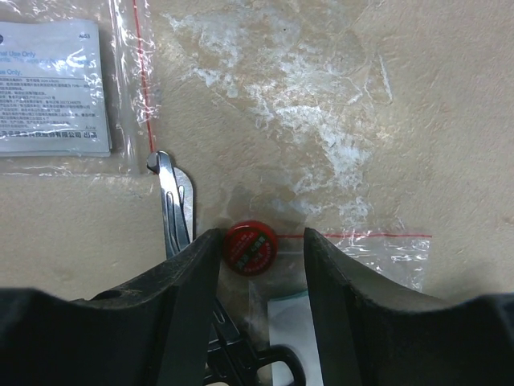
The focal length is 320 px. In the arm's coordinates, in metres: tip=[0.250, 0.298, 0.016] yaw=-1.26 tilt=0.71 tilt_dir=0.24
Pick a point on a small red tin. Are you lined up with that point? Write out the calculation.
Small red tin: at (250, 247)
Where the gripper would land if lowered straight down: (260, 236)
Offset right in the picture ≈ -0.005 m
Offset up in the picture ≈ -0.005 m
Picture right, in the arm's axes = (cos(yaw), sin(yaw)) = (cos(-1.26), sin(-1.26)) = (0.306, -0.952)
Picture up, in the arm's axes = (-sin(yaw), cos(yaw)) = (0.952, 0.306)
Move = offset right × picture right + offset up × picture up = -0.005 × (0.306, -0.952) + (-0.005) × (0.952, 0.306) = (-0.006, 0.003) m
Goal = tip + move = (0.250, 0.298) + (-0.006, 0.003) = (0.244, 0.301) m
Length of the move = √((-0.006)² + 0.003²) = 0.007 m
Lined up (within 0.02 m)? 0.007 < 0.02, so yes
